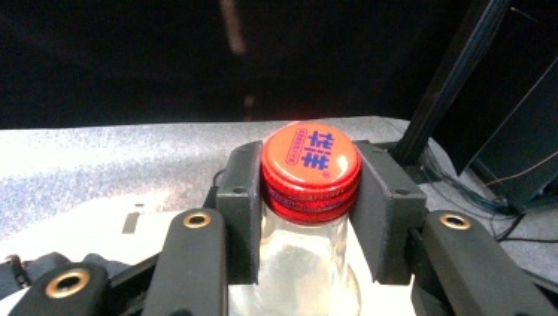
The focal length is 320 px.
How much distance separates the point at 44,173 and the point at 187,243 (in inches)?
62.53

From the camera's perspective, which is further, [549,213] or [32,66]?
[549,213]

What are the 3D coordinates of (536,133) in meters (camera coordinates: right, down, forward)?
(1.003, -0.096, 1.269)

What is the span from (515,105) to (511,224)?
2.128 feet

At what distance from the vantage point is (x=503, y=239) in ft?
4.66

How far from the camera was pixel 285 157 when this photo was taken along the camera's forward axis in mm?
94

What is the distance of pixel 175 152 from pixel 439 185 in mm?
1290

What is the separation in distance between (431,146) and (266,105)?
0.85 meters

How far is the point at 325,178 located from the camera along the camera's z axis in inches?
3.51

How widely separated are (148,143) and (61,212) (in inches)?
18.58

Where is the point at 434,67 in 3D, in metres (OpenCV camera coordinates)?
(0.696, -0.403, 1.450)

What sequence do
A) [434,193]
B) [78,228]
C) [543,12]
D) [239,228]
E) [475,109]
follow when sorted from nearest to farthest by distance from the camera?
1. [239,228]
2. [543,12]
3. [78,228]
4. [475,109]
5. [434,193]

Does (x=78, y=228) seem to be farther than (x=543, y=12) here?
Yes

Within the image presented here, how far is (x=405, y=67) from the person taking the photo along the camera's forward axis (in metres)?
1.42

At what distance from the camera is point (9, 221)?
115.6 cm

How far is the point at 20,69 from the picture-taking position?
3.551 feet

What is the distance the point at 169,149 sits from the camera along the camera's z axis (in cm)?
153.0

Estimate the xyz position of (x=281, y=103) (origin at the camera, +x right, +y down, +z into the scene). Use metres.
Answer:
(0.010, -0.242, 1.443)

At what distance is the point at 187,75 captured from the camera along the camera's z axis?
1.24 meters

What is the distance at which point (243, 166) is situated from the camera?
0.09 m

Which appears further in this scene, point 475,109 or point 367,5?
point 475,109

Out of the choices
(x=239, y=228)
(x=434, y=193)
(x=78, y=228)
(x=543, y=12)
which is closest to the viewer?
(x=239, y=228)

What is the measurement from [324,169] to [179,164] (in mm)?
1460
